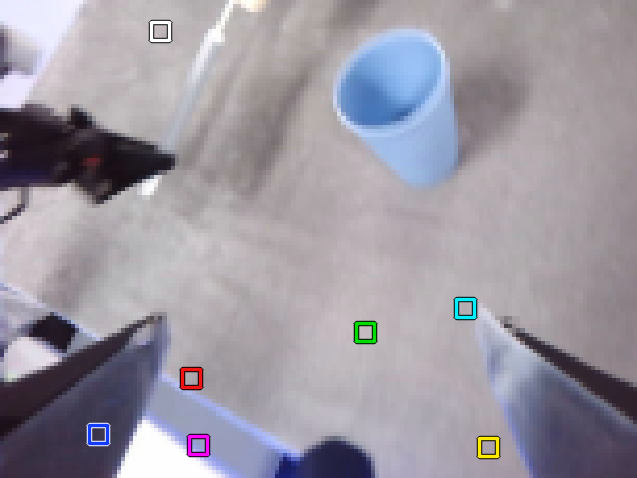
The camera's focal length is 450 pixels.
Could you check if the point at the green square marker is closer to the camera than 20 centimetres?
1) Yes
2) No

2) No

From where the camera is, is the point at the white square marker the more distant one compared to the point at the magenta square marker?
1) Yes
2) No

1) Yes

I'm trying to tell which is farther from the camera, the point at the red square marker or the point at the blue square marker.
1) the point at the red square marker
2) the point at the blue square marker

1) the point at the red square marker

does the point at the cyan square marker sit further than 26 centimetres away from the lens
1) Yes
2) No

1) Yes

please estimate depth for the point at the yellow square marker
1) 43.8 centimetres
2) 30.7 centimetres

2) 30.7 centimetres

